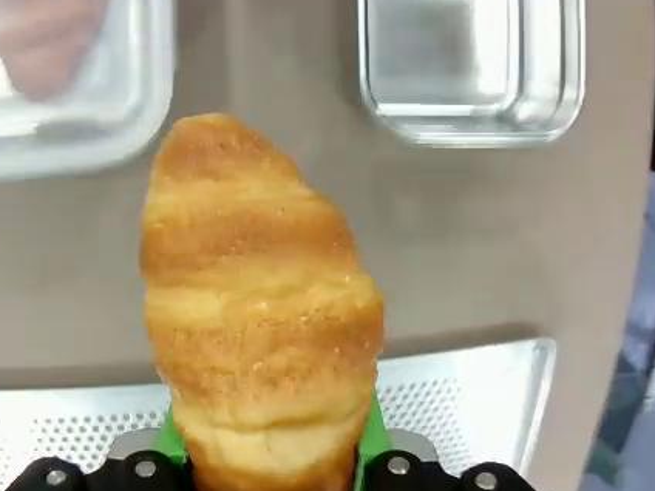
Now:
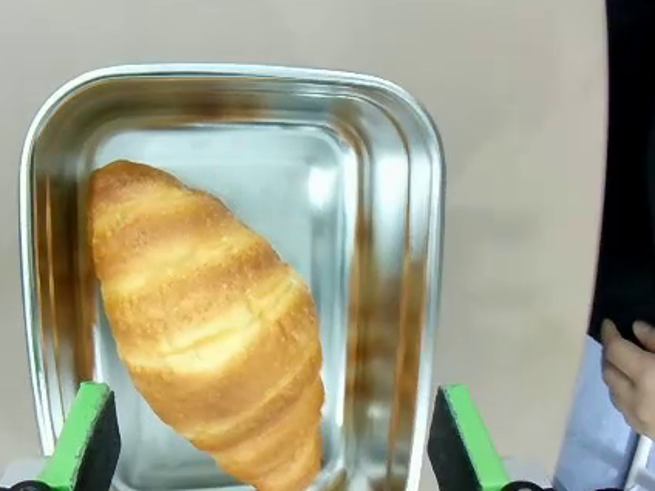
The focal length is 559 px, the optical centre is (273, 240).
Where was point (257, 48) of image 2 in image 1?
out of view
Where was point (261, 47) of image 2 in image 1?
out of view
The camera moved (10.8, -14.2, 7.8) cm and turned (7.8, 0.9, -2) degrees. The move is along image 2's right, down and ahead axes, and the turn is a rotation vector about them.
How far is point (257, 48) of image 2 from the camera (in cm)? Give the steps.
Match in image 1: out of view, so can't triangulate
Depth ≈ 20.6 cm
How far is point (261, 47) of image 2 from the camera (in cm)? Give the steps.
Match in image 1: out of view, so can't triangulate
Depth ≈ 20.7 cm
